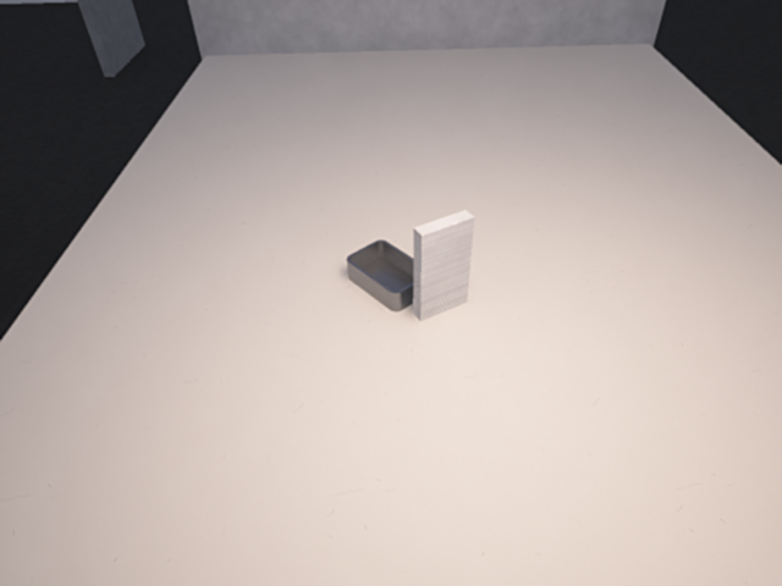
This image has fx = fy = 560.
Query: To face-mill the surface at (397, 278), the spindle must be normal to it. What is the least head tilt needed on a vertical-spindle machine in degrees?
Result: 0 degrees
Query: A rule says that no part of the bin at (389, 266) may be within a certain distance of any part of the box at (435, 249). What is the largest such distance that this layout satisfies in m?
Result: 0.014 metres
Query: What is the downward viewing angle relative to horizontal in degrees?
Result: 41 degrees
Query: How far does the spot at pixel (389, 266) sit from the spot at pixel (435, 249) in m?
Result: 0.149 metres
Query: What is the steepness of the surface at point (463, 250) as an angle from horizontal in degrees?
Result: 90 degrees
